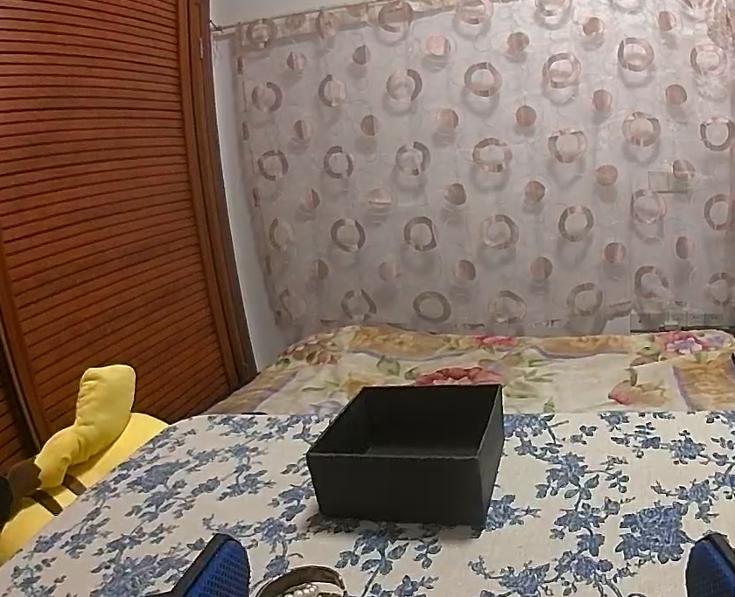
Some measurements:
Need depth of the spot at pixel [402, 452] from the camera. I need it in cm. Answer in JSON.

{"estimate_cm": 47}

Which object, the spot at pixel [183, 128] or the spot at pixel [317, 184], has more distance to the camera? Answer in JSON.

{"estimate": "spot at pixel [317, 184]"}

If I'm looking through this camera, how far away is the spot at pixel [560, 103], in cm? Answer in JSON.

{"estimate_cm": 200}

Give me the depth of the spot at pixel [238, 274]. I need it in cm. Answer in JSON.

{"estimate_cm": 253}

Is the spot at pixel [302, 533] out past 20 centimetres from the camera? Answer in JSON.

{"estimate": true}

